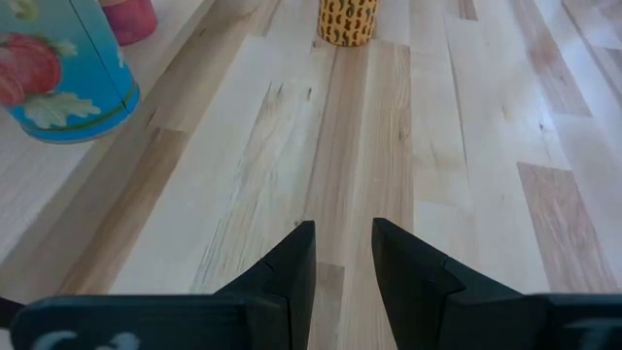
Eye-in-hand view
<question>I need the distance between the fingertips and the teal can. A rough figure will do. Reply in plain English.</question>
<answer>approx 16cm</answer>
